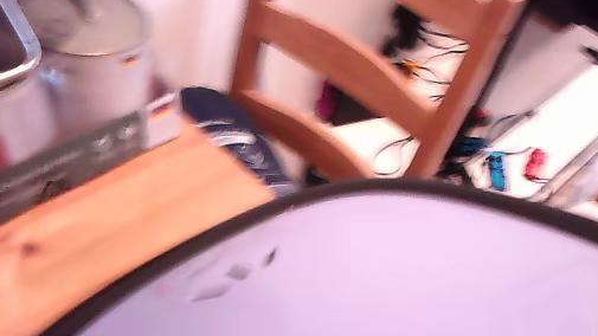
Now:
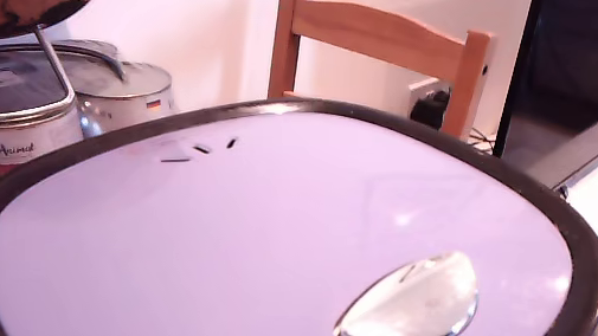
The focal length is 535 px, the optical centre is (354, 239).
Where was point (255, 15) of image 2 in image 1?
out of view
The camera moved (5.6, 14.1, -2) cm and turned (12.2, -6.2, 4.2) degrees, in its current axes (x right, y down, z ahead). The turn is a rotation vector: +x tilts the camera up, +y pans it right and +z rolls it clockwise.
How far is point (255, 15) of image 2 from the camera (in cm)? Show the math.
Match in image 1: out of view, so can't triangulate
Depth by eye ≈ 87.0 cm
